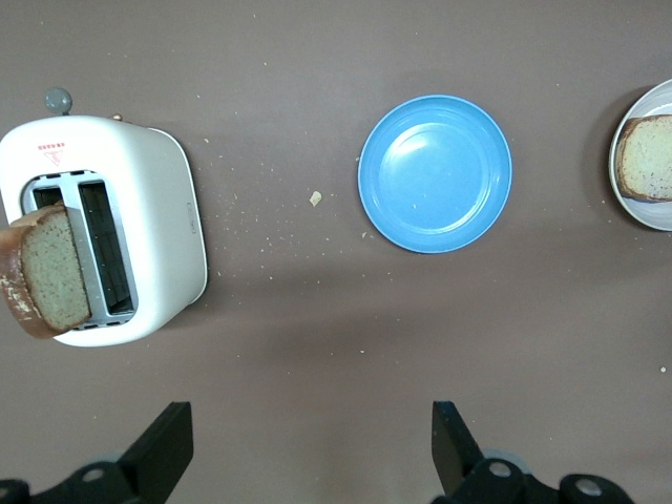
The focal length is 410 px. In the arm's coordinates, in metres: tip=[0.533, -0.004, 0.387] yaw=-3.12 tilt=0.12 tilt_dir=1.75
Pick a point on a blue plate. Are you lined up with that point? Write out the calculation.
Blue plate: pixel (435, 160)
Going straight down, the gripper lands at: (326, 241)
Gap right in the image ≈ 0.145 m
Gap up in the image ≈ 0.105 m
Image right, in the arm's axes = (cos(yaw), sin(yaw)) = (cos(-3.12), sin(-3.12)) = (-1.000, -0.022)
Image up, in the arm's axes = (-sin(yaw), cos(yaw)) = (0.022, -1.000)
Move = gap right × image right + gap up × image up = 0.145 × (-1.000, -0.022) + 0.105 × (0.022, -1.000) = (-0.143, -0.108) m
Goal = tip + move = (0.533, -0.004) + (-0.143, -0.108) = (0.390, -0.112) m
Length of the move = √((-0.143)² + (-0.108)²) = 0.179 m
Lined up (within 0.02 m)? 0.179 ≥ 0.02, so no
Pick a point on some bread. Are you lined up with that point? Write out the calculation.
Bread: pixel (40, 273)
Going straight down, the gripper lands at: (326, 241)
Gap right in the image ≈ -0.233 m
Gap up in the image ≈ 0.018 m (as if seen from straight overhead; perspective puts the point's pixel below the landing spot)
Image right, in the arm's axes = (cos(yaw), sin(yaw)) = (cos(-3.12), sin(-3.12)) = (-1.000, -0.022)
Image up, in the arm's axes = (-sin(yaw), cos(yaw)) = (0.022, -1.000)
Move = gap right × image right + gap up × image up = -0.233 × (-1.000, -0.022) + 0.018 × (0.022, -1.000) = (0.233, -0.013) m
Goal = tip + move = (0.533, -0.004) + (0.233, -0.013) = (0.766, -0.017) m
Length of the move = √(0.233² + (-0.013)²) = 0.233 m
Lined up (within 0.02 m)? 0.233 ≥ 0.02, so no
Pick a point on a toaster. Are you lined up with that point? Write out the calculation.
Toaster: pixel (120, 175)
Going straight down, the gripper lands at: (326, 241)
Gap right in the image ≈ -0.185 m
Gap up in the image ≈ 0.095 m
Image right, in the arm's axes = (cos(yaw), sin(yaw)) = (cos(-3.12), sin(-3.12)) = (-1.000, -0.022)
Image up, in the arm's axes = (-sin(yaw), cos(yaw)) = (0.022, -1.000)
Move = gap right × image right + gap up × image up = -0.185 × (-1.000, -0.022) + 0.095 × (0.022, -1.000) = (0.187, -0.091) m
Goal = tip + move = (0.533, -0.004) + (0.187, -0.091) = (0.720, -0.095) m
Length of the move = √(0.187² + (-0.091)²) = 0.208 m
Lined up (within 0.02 m)? 0.208 ≥ 0.02, so no
